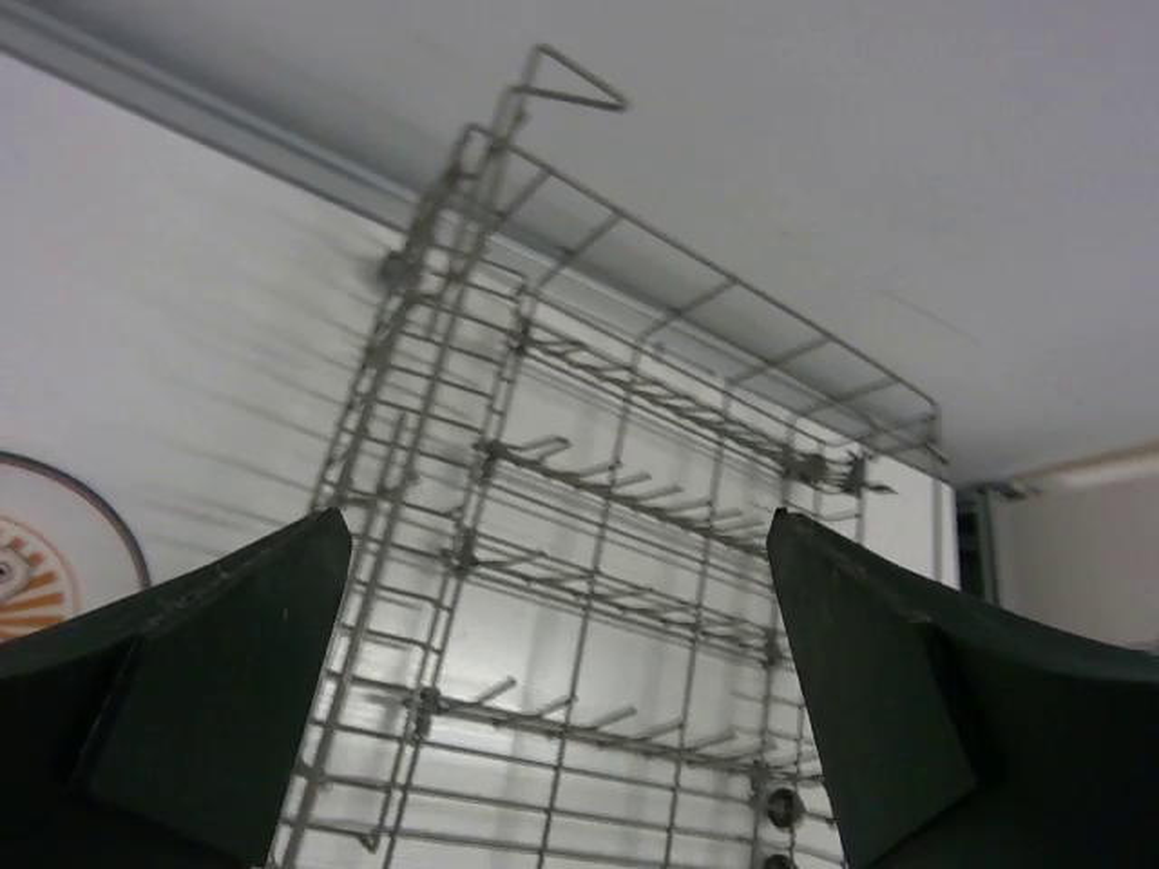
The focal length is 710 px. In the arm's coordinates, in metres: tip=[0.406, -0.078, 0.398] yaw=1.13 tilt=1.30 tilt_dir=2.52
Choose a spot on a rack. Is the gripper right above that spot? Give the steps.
Rack: at (556, 471)
Spot straight below the gripper: (249, 649)
Error right in the picture ≈ 0.210 m
Error up in the picture ≈ 0.147 m
Picture right, in the arm's axes = (cos(yaw), sin(yaw)) = (cos(1.13), sin(1.13)) = (0.427, 0.904)
Picture up, in the arm's axes = (-sin(yaw), cos(yaw)) = (-0.904, 0.427)
Move = error right × picture right + error up × picture up = 0.210 × (0.427, 0.904) + 0.147 × (-0.904, 0.427) = (-0.043, 0.253) m
Goal = tip + move = (0.406, -0.078) + (-0.043, 0.253) = (0.363, 0.175) m
Length of the move = √((-0.043)² + 0.253²) = 0.257 m
Lined up (within 0.02 m)? 0.257 ≥ 0.02, so no
